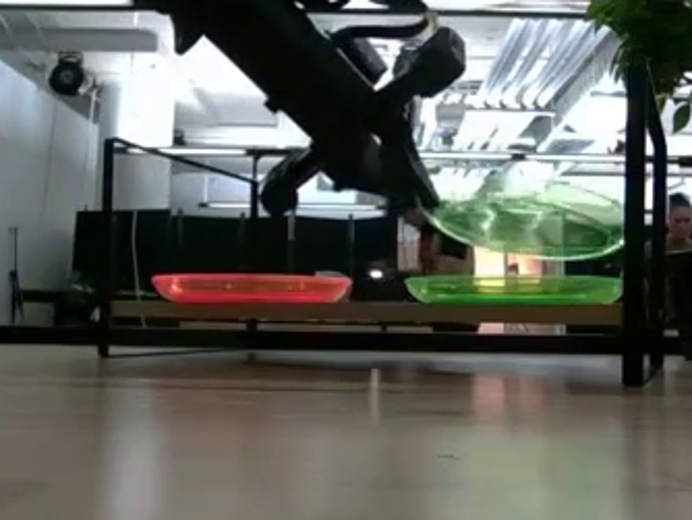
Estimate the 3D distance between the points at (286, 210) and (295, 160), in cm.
3.8
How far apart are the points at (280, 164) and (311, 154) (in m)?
0.027
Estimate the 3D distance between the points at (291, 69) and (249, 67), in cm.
2.8
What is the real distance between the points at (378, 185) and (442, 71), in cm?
10.2
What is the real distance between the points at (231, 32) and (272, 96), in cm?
4.8
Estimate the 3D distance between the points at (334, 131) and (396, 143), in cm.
4.3
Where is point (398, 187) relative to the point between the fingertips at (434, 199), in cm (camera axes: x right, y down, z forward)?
-2.8, -0.7, -2.5
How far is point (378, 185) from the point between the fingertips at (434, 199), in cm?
5.3
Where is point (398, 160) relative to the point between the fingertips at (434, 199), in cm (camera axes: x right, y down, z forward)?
-2.9, -2.4, -4.7
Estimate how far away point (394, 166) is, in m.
0.476
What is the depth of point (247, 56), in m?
0.432
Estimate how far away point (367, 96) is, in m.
0.458
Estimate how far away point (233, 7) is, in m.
0.414
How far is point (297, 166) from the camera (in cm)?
50.3
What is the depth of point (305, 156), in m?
0.500
